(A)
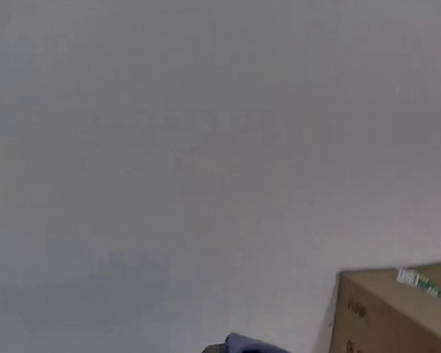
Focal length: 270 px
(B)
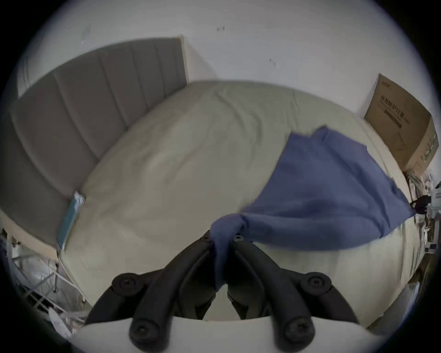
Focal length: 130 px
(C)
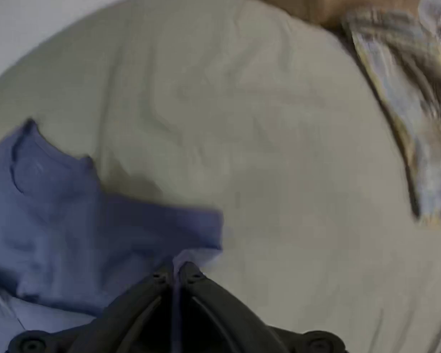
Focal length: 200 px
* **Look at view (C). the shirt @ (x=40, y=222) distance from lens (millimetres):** 159
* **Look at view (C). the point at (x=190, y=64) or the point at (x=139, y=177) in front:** point at (x=139, y=177)
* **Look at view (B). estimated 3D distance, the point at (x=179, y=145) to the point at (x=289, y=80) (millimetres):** 900
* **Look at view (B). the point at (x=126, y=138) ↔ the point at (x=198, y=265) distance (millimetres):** 418
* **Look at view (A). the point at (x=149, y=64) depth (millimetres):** 643
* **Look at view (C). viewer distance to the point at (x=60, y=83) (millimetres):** 271
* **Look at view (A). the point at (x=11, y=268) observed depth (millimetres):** 585
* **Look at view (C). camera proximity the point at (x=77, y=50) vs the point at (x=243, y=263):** point at (x=243, y=263)
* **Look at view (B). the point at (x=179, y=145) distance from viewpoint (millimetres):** 279
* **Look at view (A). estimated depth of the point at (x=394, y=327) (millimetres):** 447
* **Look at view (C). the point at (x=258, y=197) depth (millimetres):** 173
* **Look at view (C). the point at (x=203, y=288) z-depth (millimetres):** 79
